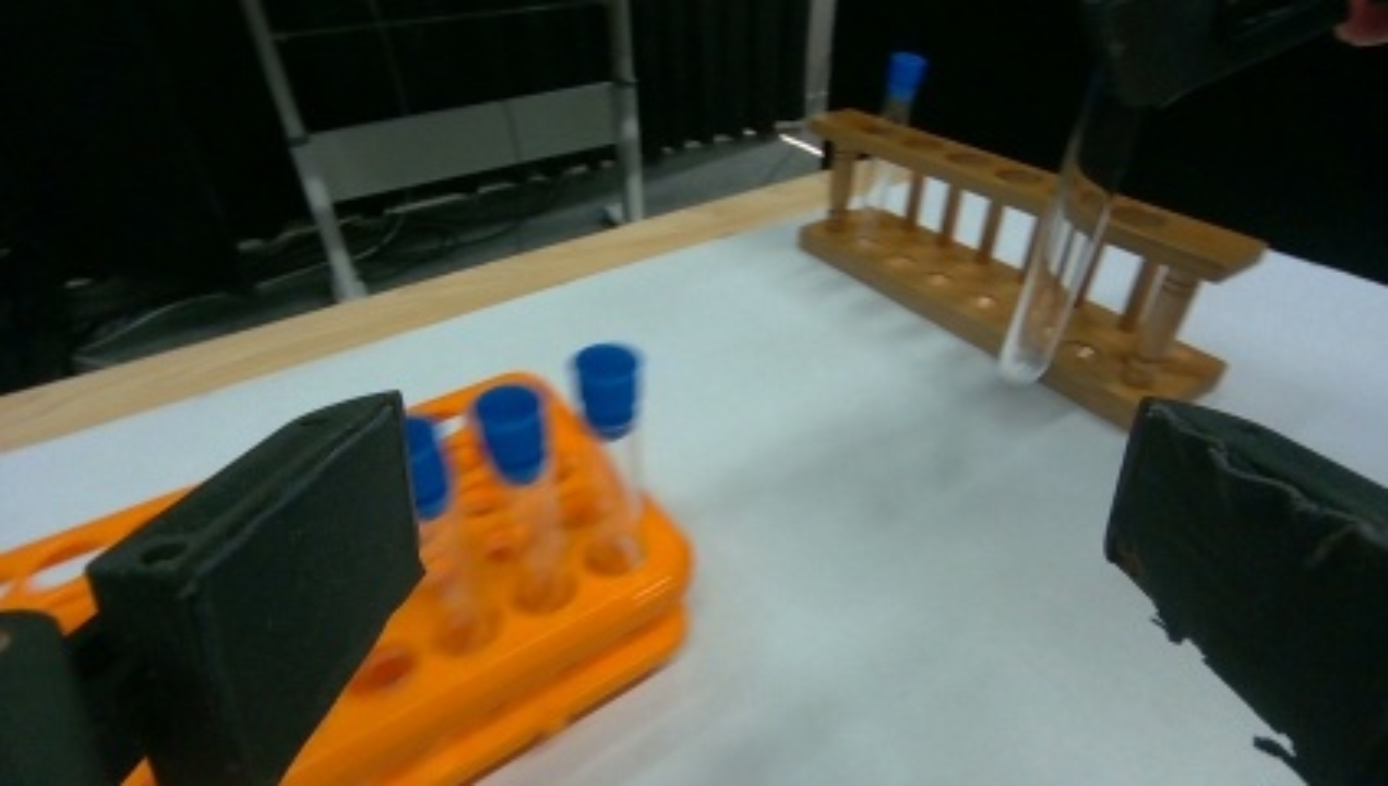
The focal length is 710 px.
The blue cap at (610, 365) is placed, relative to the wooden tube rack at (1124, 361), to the left in this shot.
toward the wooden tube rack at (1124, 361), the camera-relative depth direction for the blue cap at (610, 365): farther
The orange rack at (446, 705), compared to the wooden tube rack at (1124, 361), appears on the left side in the image.
